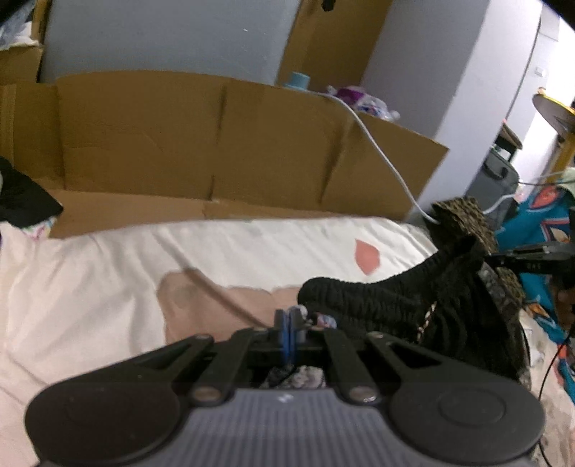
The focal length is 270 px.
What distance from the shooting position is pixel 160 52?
0.988 ft

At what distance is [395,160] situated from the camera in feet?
1.553

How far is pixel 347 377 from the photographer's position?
65 mm

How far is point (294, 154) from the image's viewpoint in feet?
1.496

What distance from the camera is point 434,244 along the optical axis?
50.6 centimetres

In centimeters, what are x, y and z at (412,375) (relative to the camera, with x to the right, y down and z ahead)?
(3.5, 3.5, 6.2)

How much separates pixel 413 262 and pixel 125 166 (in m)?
0.533

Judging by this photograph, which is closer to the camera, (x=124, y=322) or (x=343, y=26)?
(x=124, y=322)

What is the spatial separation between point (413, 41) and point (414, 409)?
673mm

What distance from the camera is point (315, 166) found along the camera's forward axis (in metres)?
0.481

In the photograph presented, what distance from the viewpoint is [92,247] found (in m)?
0.276

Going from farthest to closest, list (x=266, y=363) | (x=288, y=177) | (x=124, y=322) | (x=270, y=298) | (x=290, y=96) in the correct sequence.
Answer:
(x=288, y=177), (x=290, y=96), (x=270, y=298), (x=124, y=322), (x=266, y=363)

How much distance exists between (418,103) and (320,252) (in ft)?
1.270

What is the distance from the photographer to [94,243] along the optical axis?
281 millimetres

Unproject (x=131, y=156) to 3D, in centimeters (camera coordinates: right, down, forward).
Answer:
(-25.4, -15.5, 37.2)

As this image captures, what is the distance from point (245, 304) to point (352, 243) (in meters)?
0.226

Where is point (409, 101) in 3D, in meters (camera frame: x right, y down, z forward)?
(0.266, -0.319, 0.471)

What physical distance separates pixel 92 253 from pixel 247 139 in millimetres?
295

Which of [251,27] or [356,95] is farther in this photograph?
[356,95]

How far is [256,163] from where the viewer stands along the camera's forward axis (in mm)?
451

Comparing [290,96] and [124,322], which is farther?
[290,96]

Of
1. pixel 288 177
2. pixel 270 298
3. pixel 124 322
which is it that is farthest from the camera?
pixel 288 177

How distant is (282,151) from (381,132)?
0.612 ft
